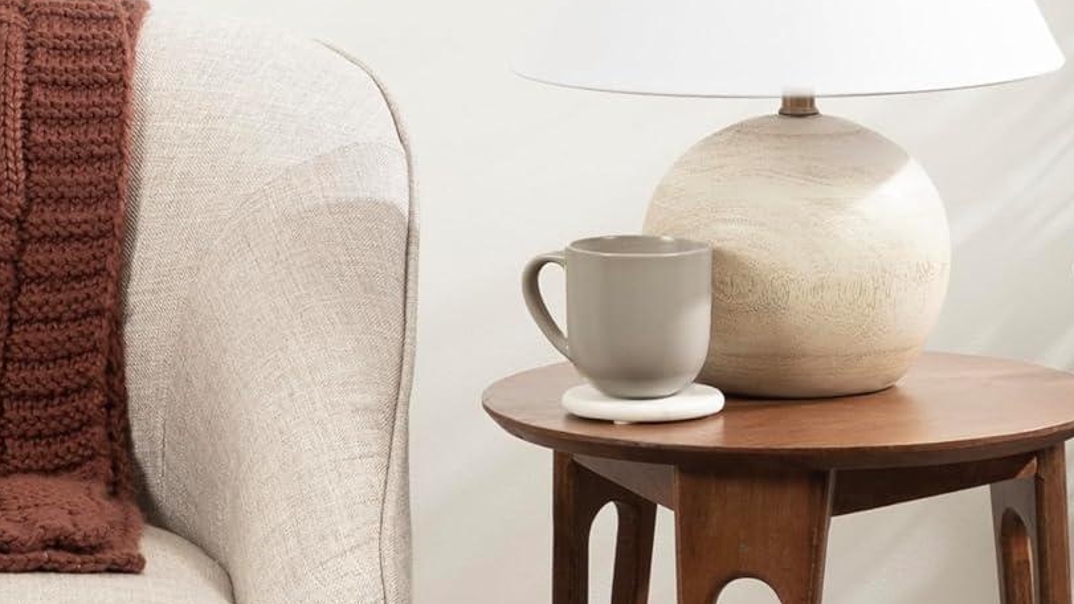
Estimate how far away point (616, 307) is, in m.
3.634
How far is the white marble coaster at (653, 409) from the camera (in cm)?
366.1
